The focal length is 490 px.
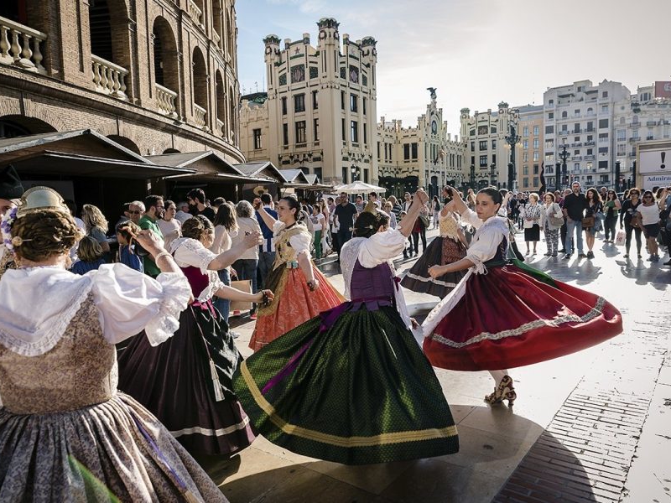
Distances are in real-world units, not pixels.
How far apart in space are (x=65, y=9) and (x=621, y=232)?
591 inches

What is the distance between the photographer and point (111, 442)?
2.08 meters

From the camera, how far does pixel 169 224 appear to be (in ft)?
25.3

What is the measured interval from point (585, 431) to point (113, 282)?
3.86 m

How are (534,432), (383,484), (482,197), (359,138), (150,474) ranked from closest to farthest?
(150,474)
(383,484)
(534,432)
(482,197)
(359,138)

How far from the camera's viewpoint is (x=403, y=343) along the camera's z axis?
11.9 ft

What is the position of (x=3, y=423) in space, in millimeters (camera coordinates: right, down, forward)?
(-1396, 725, 2055)

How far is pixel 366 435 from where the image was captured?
3.22 metres

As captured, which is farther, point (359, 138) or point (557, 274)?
point (359, 138)

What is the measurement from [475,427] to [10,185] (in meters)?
5.07

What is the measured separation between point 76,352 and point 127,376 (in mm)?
1955

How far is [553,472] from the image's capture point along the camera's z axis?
11.4 ft

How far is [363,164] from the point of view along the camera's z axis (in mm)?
45951

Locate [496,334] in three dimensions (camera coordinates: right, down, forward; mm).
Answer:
(1341, 693, 4123)

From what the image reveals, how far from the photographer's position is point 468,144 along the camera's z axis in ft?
247

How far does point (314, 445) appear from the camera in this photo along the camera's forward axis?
331cm

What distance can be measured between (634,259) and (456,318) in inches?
453

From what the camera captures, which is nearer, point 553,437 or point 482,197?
point 553,437

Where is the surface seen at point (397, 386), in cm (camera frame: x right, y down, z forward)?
(43, 93, 338)

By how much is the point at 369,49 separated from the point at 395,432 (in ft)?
156

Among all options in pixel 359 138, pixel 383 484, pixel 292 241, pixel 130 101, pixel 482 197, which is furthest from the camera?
pixel 359 138

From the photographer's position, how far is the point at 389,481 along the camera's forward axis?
343 cm

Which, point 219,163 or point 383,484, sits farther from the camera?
point 219,163
